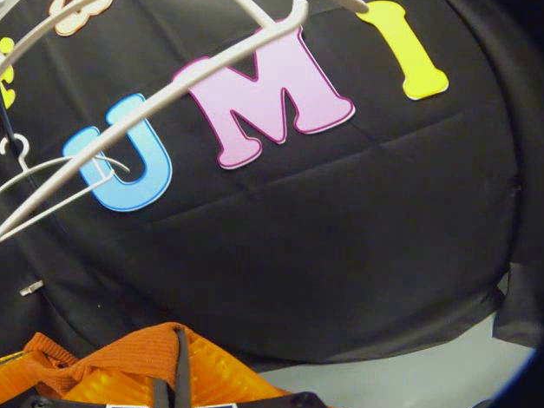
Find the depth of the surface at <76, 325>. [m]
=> 0.848m
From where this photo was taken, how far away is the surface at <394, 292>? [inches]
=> 31.8in
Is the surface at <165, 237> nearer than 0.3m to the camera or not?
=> no
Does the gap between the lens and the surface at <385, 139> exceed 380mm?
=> yes
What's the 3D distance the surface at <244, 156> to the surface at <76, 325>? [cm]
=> 103.7cm
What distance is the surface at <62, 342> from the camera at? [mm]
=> 814mm
